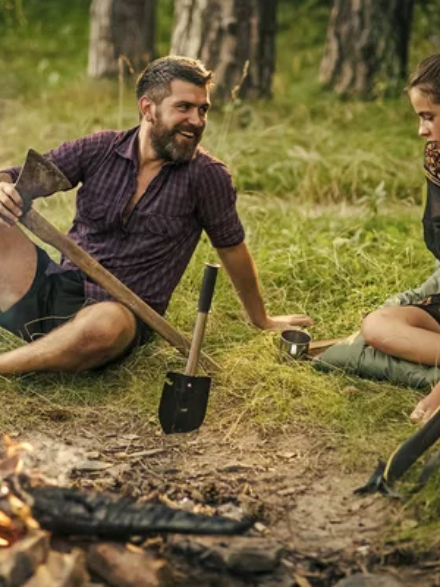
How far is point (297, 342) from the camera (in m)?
4.648
